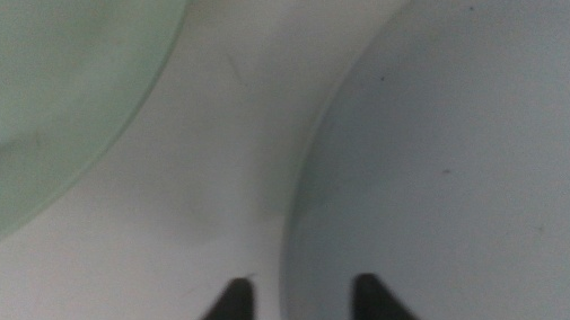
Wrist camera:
The side of the gripper that the green bowl located at [29, 106] is on is the left.
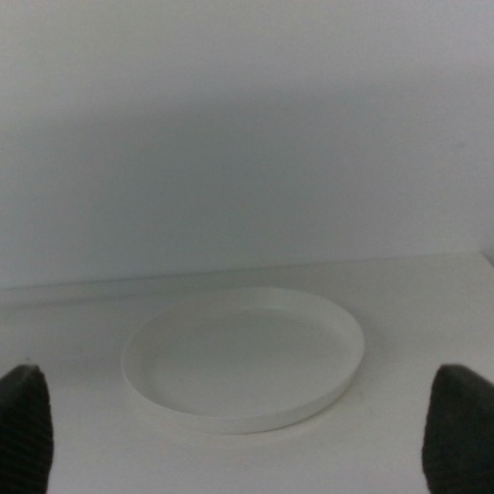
The side of the gripper that the white bowl located at [244, 358] is on is the right.
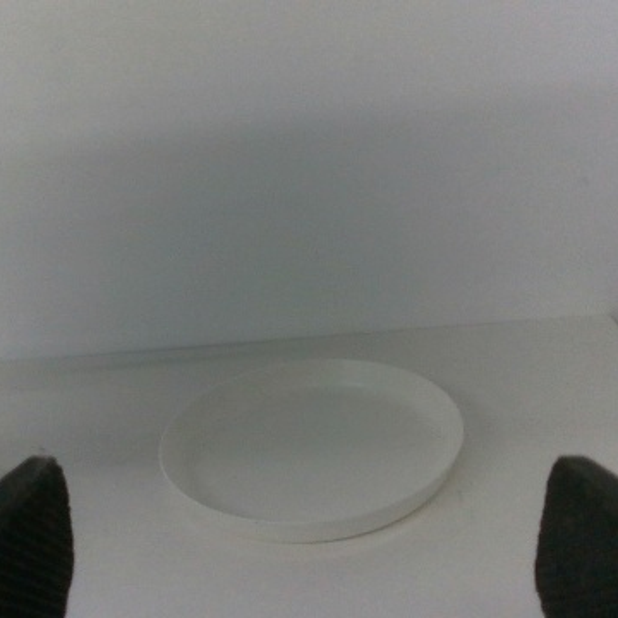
The side of the gripper that the white bowl located at [313, 445] is on is the right.
